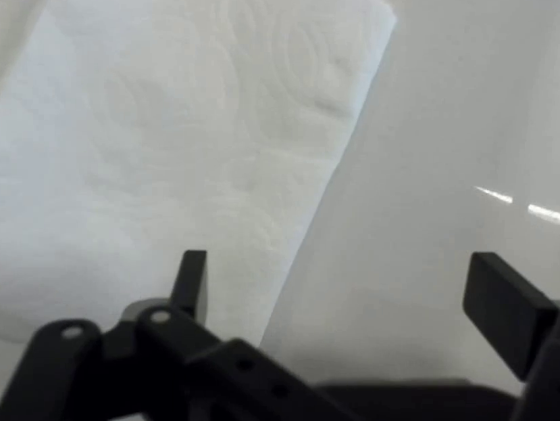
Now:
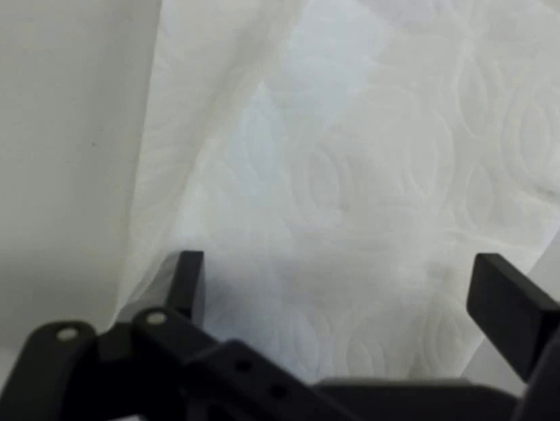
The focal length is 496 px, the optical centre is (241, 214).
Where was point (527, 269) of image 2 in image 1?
[320, 180]
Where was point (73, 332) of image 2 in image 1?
on the gripper
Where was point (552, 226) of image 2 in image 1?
[339, 138]
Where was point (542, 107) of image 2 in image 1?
[305, 30]
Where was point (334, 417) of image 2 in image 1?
on the gripper
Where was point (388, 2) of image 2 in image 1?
out of view
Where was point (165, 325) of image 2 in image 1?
on the gripper
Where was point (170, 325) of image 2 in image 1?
on the gripper
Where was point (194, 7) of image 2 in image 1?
out of view
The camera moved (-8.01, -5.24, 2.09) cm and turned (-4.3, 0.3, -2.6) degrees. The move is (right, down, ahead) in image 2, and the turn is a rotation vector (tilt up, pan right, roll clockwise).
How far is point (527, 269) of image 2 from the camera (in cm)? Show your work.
Same point in image 1: (320, 180)
Lens distortion: small
Corrected for the turn = (320, 180) rotated by (4.3, -0.3, 2.6) degrees = (320, 146)
Parallax in x = 320 - 527 = -207 px
Pixels from centre = 320 - 241 = 79 px
Depth = (focal length · move right - pixels from centre · move ahead) / parallax = (496 · (-8.01) - 79 · 2.09) / (-207) = (-3972.96 - 165.11) / (-207) = -4138.07 / (-207) = 20.0 cm
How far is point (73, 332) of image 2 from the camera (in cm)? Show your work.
Same point in image 1: it moves with the camera, so can't triangulate
Depth by eye ≈ 10.7 cm
